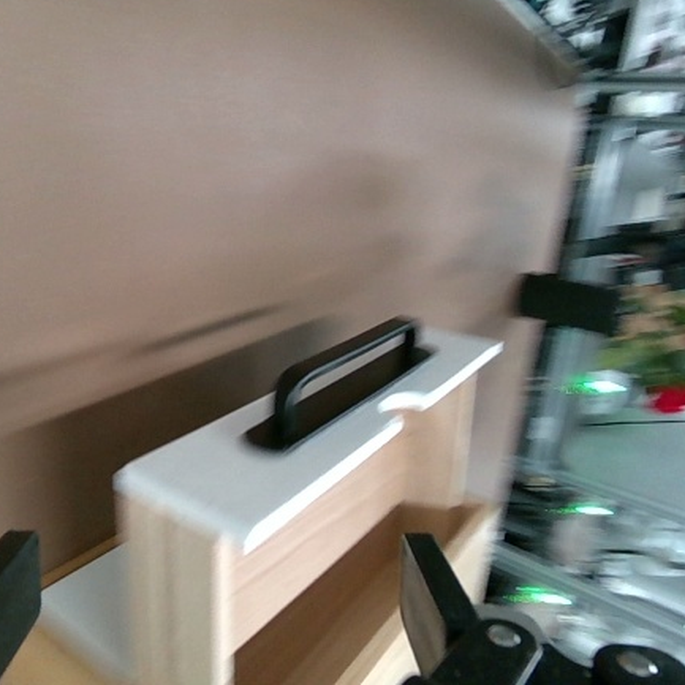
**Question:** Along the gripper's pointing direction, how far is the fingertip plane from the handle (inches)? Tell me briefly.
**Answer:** 8.7 in from the fingertips.

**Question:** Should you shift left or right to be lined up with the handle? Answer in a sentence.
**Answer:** I'm going with right.

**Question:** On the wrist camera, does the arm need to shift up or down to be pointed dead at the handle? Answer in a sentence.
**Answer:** Move up in the image.

